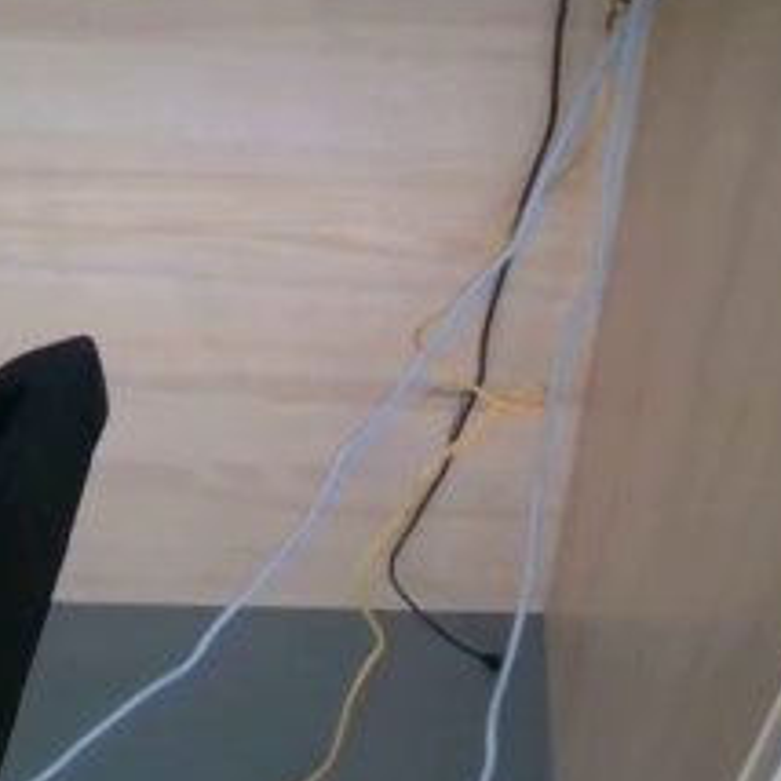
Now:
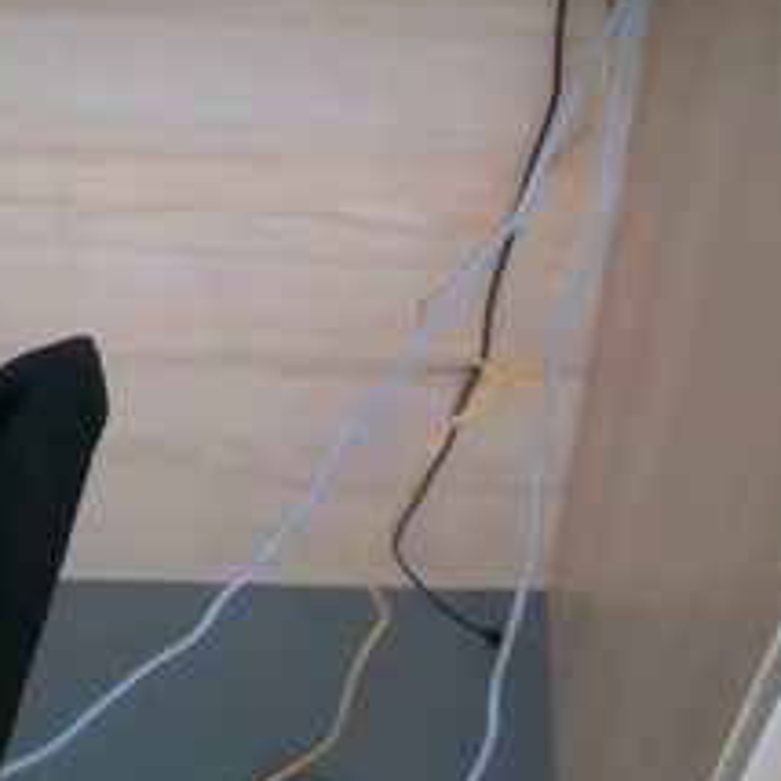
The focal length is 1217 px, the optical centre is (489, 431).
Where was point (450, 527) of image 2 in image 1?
[446, 550]
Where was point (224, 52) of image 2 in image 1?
[215, 75]
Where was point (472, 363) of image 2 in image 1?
[468, 388]
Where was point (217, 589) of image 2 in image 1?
[214, 612]
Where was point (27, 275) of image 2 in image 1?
[16, 299]
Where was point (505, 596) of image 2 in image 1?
[503, 620]
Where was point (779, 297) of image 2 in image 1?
out of view
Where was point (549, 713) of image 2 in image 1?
[547, 739]
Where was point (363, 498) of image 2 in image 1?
[358, 521]
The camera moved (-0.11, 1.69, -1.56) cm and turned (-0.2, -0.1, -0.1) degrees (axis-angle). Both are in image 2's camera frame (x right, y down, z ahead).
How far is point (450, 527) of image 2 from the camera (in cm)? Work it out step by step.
Match in image 1: (446, 550)
Lens distortion: small
Without the rotation = (446, 550) rotated by (0.2, 0.1, 0.1) degrees = (448, 546)
Shift in y = 546 − 527 = 19 px
Pixels from centre = 546 − 431 = 115 px
Depth = (focal length × move down − pixels from centre × move ahead) ÷ shift = (1217 × 1.69 − 115 × (-1.56)) ÷ 19 = (2056.73 − (-179.4)) ÷ 19 = 2236.13 ÷ 19 = 117.7 cm
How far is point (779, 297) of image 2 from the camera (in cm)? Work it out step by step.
Match in image 1: out of view, so can't triangulate
Estimated depth ≈ 49.9 cm
